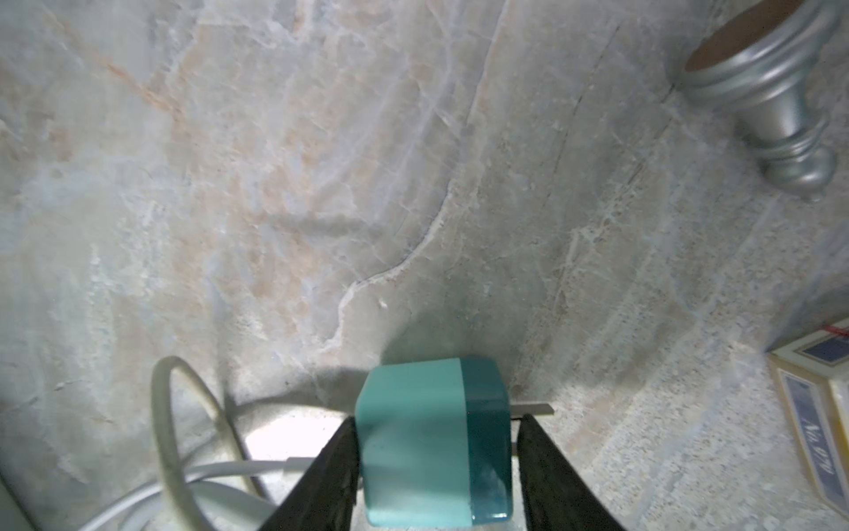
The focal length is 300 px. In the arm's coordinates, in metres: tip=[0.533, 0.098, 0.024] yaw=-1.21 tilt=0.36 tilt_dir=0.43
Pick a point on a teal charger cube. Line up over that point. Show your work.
Teal charger cube: pixel (414, 437)
Going straight down, the gripper lands at: (434, 432)
Offset right in the picture ≈ -0.005 m
Offset up in the picture ≈ 0.006 m
Picture right, in the arm's axes = (cos(yaw), sin(yaw)) = (cos(-1.21), sin(-1.21)) = (0.353, -0.936)
Picture up, in the arm's axes = (-sin(yaw), cos(yaw)) = (0.936, 0.353)
Move = offset right × picture right + offset up × picture up = -0.005 × (0.353, -0.936) + 0.006 × (0.936, 0.353) = (0.004, 0.007) m
Goal = tip + move = (0.533, 0.098) + (0.004, 0.007) = (0.537, 0.105) m
Length of the move = √(0.004² + 0.007²) = 0.008 m
Already lined up (within 0.02 m)? 0.008 < 0.02, so yes
